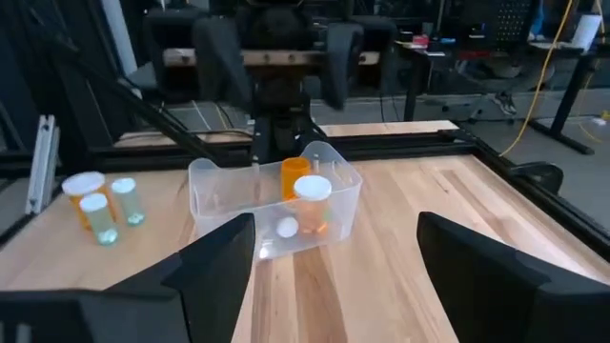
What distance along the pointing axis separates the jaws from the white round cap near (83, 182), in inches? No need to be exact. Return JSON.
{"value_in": 10}
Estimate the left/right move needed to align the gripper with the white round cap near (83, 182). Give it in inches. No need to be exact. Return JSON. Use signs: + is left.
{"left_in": 12}
